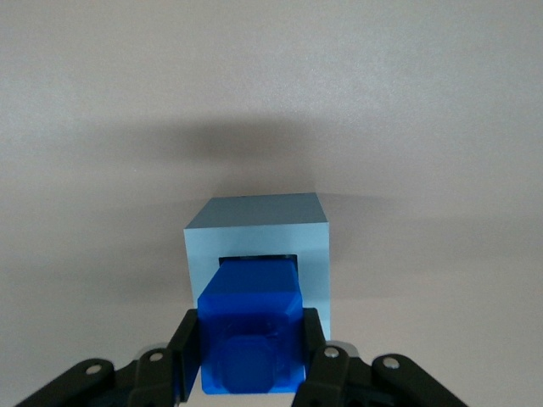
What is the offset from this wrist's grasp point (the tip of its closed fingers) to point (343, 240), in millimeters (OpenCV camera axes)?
(69, -22, 130)

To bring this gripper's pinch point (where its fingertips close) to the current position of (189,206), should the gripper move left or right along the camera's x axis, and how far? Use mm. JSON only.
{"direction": "left", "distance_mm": 64}

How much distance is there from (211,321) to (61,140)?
8.85 inches

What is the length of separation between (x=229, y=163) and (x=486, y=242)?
232 mm

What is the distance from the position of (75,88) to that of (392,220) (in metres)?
0.280

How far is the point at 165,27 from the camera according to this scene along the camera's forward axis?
0.243 meters

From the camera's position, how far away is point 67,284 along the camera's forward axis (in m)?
0.303

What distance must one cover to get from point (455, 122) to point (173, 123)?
224mm

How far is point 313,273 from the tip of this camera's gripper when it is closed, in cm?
6.2

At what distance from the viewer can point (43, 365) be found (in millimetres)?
328

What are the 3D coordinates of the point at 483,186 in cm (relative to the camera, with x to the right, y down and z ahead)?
(17.2, -1.5, 26.9)

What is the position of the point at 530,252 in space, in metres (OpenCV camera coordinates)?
(0.224, 0.042, 0.283)

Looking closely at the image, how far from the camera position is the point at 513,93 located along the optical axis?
0.249 m

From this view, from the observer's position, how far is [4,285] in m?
0.304

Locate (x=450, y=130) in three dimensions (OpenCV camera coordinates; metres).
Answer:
(0.139, -0.059, 0.258)

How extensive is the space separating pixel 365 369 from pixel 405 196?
196 millimetres

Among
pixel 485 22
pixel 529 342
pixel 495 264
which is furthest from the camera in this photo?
pixel 529 342

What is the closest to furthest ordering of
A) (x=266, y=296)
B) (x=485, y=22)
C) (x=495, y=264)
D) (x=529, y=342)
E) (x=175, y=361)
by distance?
(x=175, y=361)
(x=266, y=296)
(x=485, y=22)
(x=495, y=264)
(x=529, y=342)

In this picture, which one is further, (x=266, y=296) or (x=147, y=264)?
(x=147, y=264)

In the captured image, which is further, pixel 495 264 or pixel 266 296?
pixel 495 264

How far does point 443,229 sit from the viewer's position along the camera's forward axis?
280mm

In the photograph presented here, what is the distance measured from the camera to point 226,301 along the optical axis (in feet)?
0.452

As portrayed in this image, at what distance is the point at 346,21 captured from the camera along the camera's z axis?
0.783 ft

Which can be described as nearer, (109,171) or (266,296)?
(266,296)

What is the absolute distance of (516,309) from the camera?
298 millimetres

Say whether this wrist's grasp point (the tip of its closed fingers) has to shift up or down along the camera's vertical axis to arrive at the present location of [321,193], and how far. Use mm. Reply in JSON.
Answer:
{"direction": "up", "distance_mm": 62}

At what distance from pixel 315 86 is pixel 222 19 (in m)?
0.084
